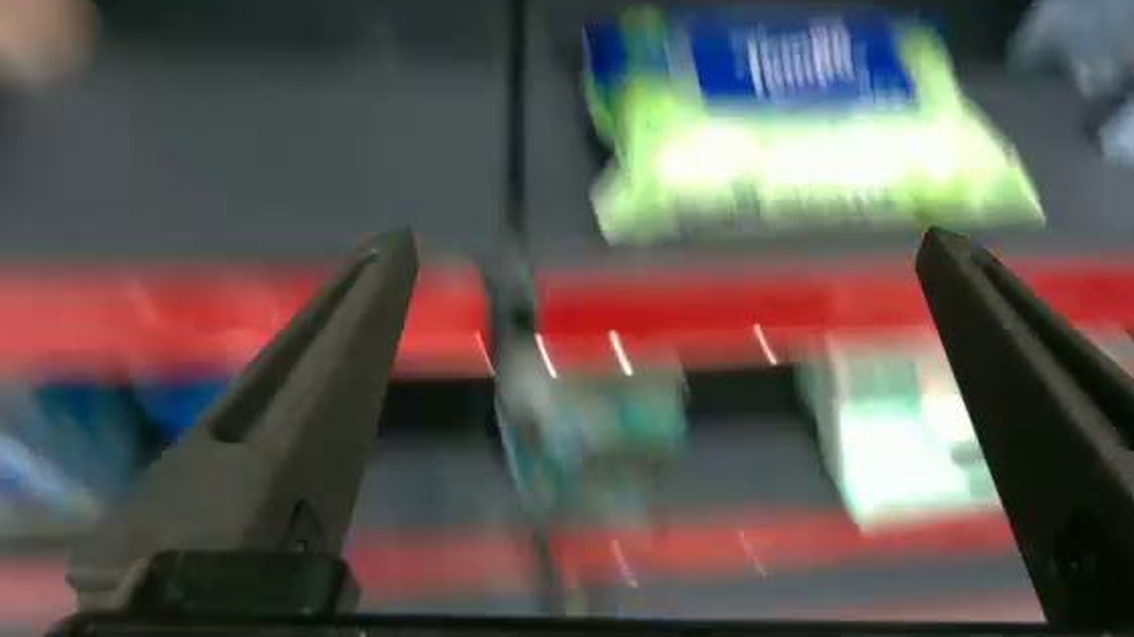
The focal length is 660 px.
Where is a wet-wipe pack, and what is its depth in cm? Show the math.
Position in the image: (787, 120)
Opposite edges: (595, 127), (972, 108)
Apparent size = √((972 - 595)² + (127 - 108)²) = 377 px
True size ≈ 17.1 cm
Depth = focal length × true size / apparent size = 660 × 17.1 / 377 = 29.9 cm
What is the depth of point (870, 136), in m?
0.281
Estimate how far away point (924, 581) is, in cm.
63.3
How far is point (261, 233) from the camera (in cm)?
28.3
